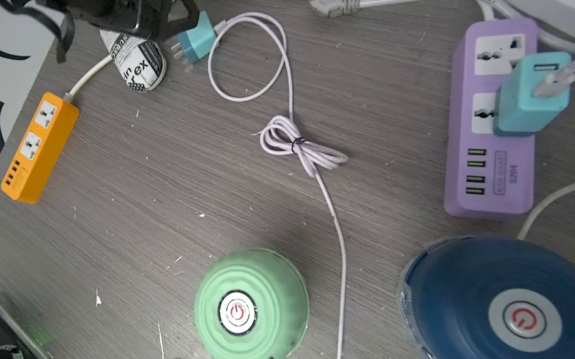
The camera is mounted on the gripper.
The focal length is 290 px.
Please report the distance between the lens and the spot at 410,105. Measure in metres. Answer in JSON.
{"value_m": 0.331}
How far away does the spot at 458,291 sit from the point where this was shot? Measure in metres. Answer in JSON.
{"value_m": 0.184}
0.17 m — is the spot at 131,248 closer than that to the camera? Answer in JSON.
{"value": false}
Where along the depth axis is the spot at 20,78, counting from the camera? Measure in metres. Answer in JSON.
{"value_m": 0.463}
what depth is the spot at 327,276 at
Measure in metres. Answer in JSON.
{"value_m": 0.301}
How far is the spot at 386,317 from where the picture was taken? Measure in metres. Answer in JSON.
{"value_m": 0.284}
